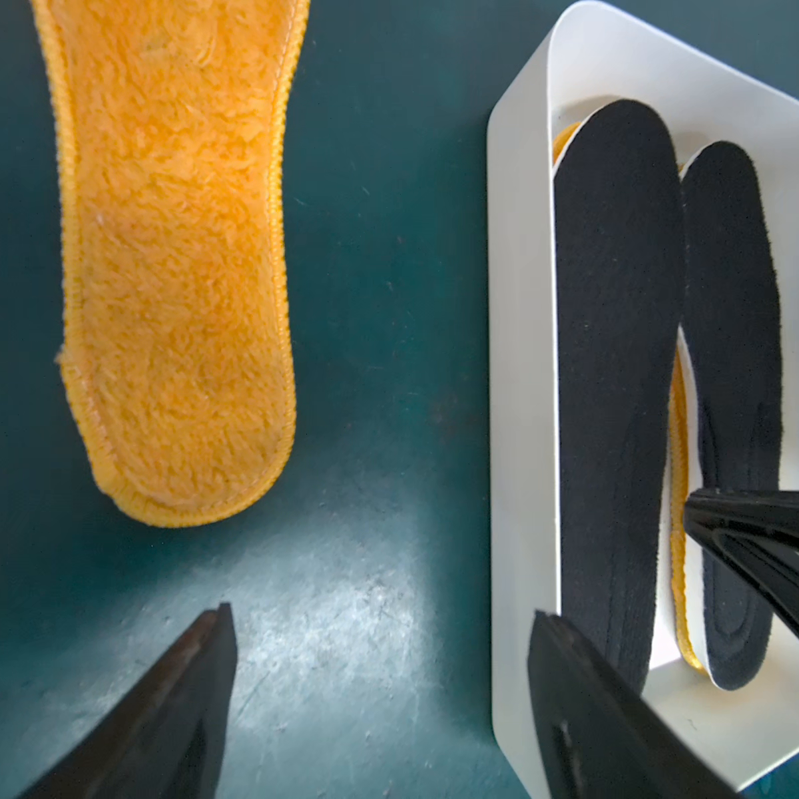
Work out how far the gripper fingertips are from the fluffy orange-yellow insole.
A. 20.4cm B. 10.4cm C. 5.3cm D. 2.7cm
B. 10.4cm
